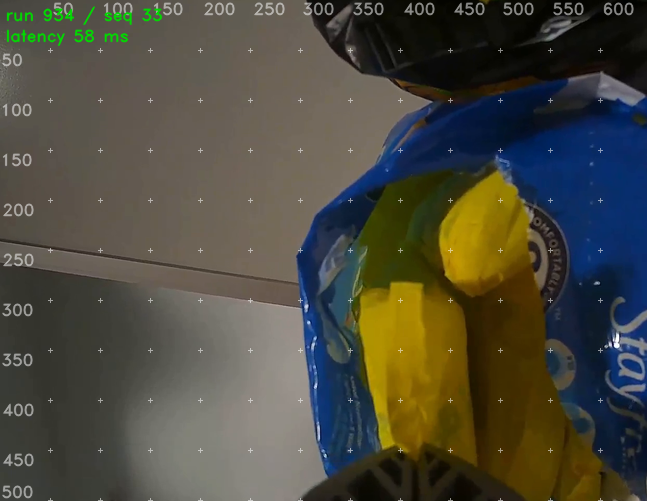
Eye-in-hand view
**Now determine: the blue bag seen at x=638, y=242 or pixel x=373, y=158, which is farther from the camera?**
Pixel x=373, y=158 is further away.

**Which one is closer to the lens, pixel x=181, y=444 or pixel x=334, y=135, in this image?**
The closer one is pixel x=334, y=135.

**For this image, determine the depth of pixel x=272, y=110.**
I'd estimate 0.675 metres.

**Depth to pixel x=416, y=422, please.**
Depth: 0.119 metres.

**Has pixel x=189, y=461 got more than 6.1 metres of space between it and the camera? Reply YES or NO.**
NO.

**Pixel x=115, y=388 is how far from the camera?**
Depth: 2.731 metres.

